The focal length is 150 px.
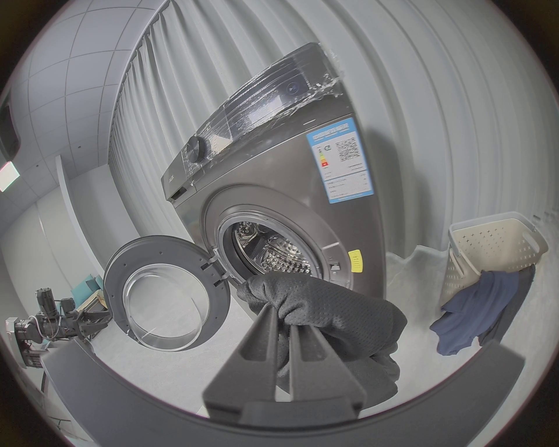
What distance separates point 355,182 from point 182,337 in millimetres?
707

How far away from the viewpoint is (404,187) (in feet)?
1.809

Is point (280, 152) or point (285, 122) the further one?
point (280, 152)

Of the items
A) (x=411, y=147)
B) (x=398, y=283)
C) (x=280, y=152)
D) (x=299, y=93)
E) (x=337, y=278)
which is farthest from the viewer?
(x=398, y=283)

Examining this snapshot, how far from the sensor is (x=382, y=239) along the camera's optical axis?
218 mm

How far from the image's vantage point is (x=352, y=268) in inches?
10.58

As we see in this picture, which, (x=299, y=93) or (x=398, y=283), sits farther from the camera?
(x=398, y=283)

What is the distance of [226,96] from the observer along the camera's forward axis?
691 mm

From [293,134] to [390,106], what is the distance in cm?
61.5

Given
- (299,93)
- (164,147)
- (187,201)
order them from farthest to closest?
1. (164,147)
2. (187,201)
3. (299,93)

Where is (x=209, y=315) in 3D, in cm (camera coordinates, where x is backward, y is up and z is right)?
(-47.5, -34.0, -25.8)

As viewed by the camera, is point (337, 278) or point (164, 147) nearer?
point (337, 278)

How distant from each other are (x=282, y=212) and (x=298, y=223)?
0.037 metres

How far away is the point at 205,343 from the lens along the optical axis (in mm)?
699

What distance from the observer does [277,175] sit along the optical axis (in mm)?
246

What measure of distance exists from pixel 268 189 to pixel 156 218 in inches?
94.89

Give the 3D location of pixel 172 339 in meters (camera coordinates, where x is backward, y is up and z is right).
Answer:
(-0.398, -0.429, -0.399)

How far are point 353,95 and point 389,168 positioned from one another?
37.5 cm

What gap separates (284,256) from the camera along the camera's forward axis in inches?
26.83

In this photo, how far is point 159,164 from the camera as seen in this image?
1.227 m

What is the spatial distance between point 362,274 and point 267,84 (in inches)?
14.40

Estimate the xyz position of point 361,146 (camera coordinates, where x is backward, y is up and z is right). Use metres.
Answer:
(-0.171, 0.101, 0.107)

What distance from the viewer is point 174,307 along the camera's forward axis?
40.9 cm
